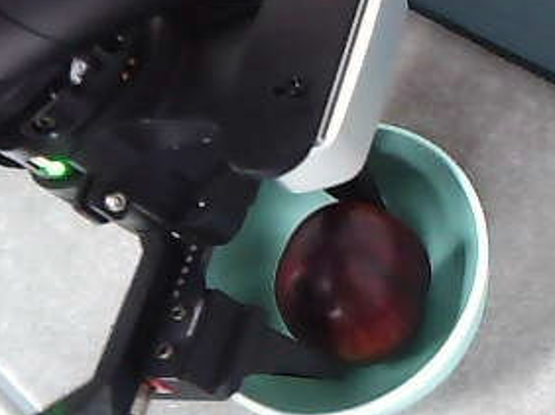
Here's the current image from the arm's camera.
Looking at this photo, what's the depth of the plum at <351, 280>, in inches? 12.3 in
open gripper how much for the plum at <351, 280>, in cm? 5.7 cm
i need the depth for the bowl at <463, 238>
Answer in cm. 32.8 cm
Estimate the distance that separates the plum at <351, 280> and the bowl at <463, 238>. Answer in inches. 1.8 in
